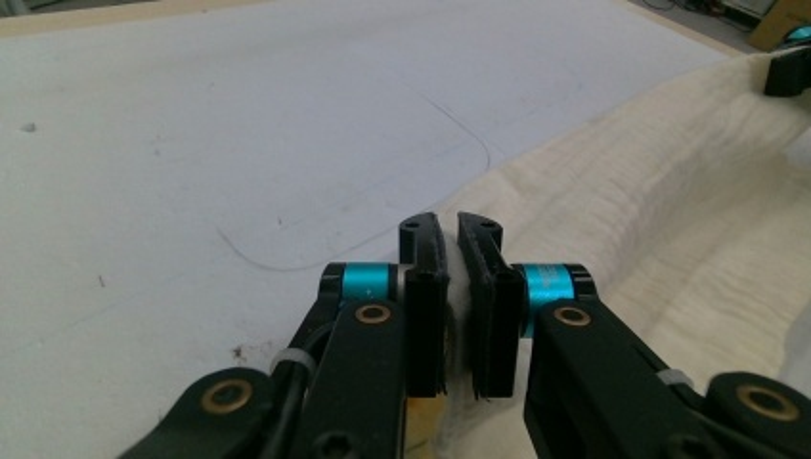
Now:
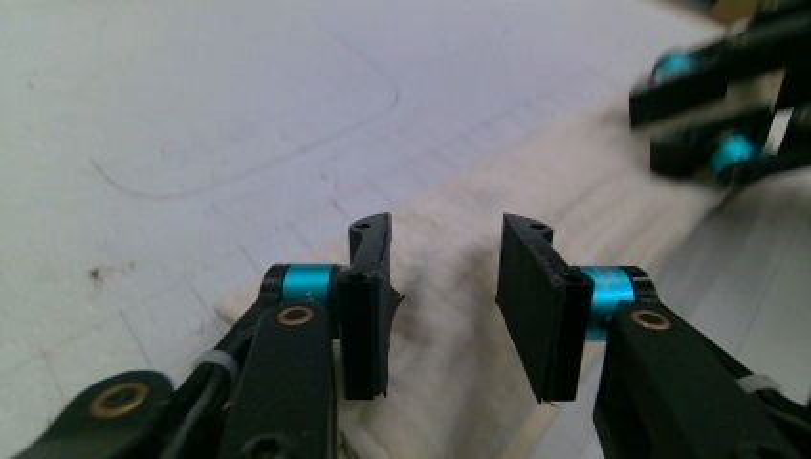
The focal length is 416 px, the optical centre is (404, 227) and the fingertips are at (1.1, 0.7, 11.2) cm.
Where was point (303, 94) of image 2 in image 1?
[400, 158]
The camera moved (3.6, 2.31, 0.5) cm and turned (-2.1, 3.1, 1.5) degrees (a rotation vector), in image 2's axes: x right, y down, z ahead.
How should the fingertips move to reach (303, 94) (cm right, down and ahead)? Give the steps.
Match in image 1: (400, 158)
Lens distortion: small
Without the rotation = (400, 158) rotated by (2.1, -3.1, -1.5) degrees = (375, 142)
Disparity in x = 375 - 303 = 72 px
Pixels from centre = 375 - 404 = -29 px
Depth = (focal length * move right - pixels from centre * move ahead) / disparity = (416 * 3.6 - (-29) * 0.5) / 72 = (1497.6 - (-14.5)) / 72 = 1512.1 / 72 = 21.0 cm
Right of the camera = (x - centre x) * depth / focal length = (303 - 404) * 21.0 / 416 = -5.1 cm
Down from the camera = (y - centre y) * depth / focal length = (94 - 227) * 21.0 / 416 = -6.7 cm
Offset = (right, down, depth) - fingertips = (-5.1, -6.7, 21.0) - (1.1, 0.7, 11.2) = (-6.2, -7.4, 9.8) cm
Would closing now pinch that exact spot? no
